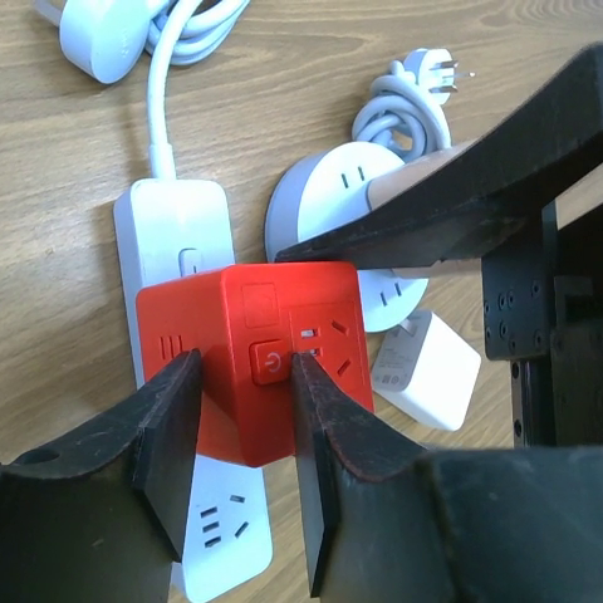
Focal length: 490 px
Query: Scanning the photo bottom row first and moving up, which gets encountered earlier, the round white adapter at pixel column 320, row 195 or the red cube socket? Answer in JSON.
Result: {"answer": "the red cube socket"}
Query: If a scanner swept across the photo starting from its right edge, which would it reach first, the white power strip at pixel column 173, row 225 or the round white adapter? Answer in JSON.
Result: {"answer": "the round white adapter"}
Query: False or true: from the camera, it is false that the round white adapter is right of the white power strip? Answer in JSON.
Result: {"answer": "false"}
